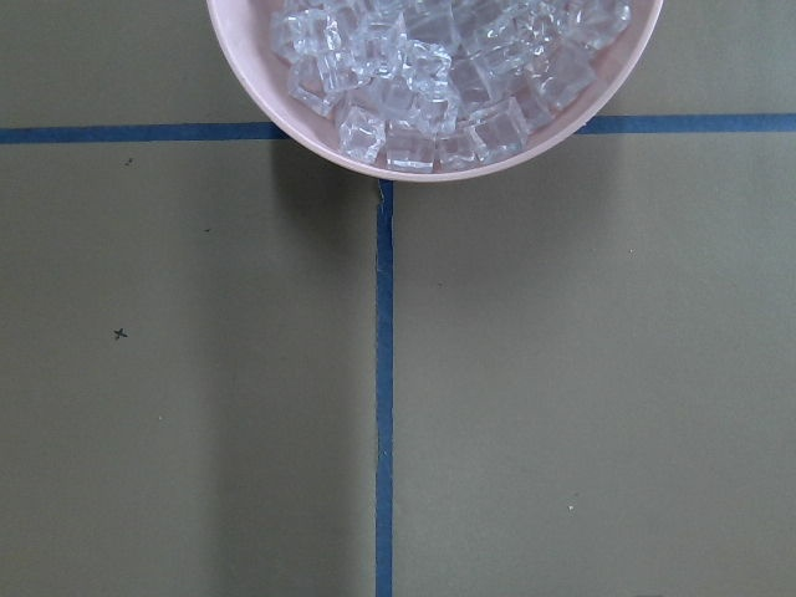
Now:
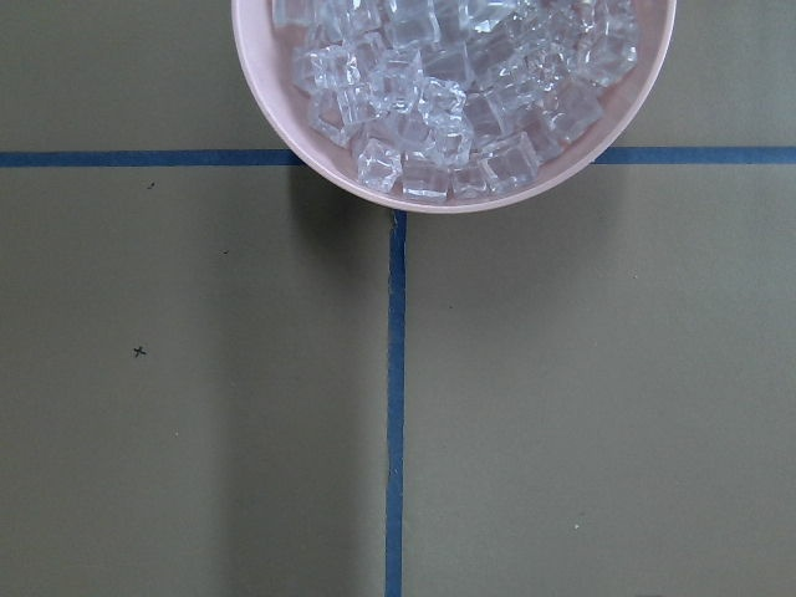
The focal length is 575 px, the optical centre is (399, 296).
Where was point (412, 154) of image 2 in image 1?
[396, 123]
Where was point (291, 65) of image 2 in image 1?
[270, 31]
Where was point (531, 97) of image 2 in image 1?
[520, 60]
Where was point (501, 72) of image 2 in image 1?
[489, 34]
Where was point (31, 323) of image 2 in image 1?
[9, 306]
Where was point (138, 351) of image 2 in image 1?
[119, 333]
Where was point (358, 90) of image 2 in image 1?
[339, 55]
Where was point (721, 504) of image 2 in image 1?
[719, 482]
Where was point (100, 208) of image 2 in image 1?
[76, 186]
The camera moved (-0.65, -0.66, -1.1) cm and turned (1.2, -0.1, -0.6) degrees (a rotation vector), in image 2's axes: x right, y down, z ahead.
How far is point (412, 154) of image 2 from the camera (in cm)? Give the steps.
In image 1: (396, 123)
Lens distortion: small
Corrected for the turn = (396, 123) rotated by (-1.2, 0.1, 0.6) degrees = (399, 136)
Shift in y = 136 - 154 = -18 px
Pixels from centre = 136 - 296 = -160 px
Depth = (focal length × move down - pixels from centre × move ahead) / shift = (575 × (-0.66) - (-160) × (-1.1)) / (-18) = (-379.5 - 176) / (-18) = -555.5 / (-18) = 30.9 cm
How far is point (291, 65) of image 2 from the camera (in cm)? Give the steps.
In image 1: (270, 31)
Lens distortion: small
Corrected for the turn = (270, 31) rotated by (-1.2, 0.1, 0.6) degrees = (275, 44)
Shift in y = 44 - 65 = -21 px
Pixels from centre = 44 - 296 = -252 px
Depth = (focal length × move down - pixels from centre × move ahead) / shift = (575 × (-0.66) - (-252) × (-1.1)) / (-21) = (-379.5 - 277.2) / (-21) = -656.7 / (-21) = 31.3 cm
